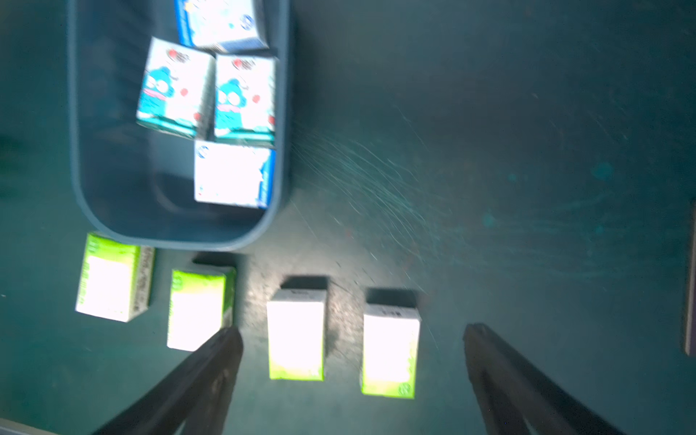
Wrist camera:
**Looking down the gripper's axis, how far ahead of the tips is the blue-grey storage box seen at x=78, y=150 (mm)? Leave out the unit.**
128

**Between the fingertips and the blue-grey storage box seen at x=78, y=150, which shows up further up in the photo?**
the blue-grey storage box seen at x=78, y=150

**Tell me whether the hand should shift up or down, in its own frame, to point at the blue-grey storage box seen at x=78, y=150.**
up

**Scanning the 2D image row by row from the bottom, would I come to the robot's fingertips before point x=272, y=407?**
no

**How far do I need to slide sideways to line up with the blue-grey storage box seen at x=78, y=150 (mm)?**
left by 218

